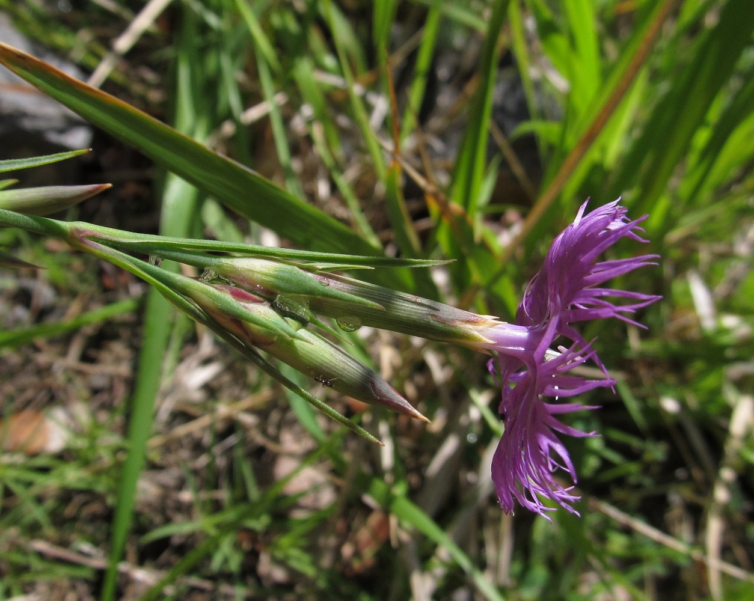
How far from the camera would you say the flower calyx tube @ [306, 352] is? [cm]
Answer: 8
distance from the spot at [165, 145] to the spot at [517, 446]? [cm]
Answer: 6
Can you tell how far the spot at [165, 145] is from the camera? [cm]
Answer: 10
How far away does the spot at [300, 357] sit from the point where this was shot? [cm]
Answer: 8
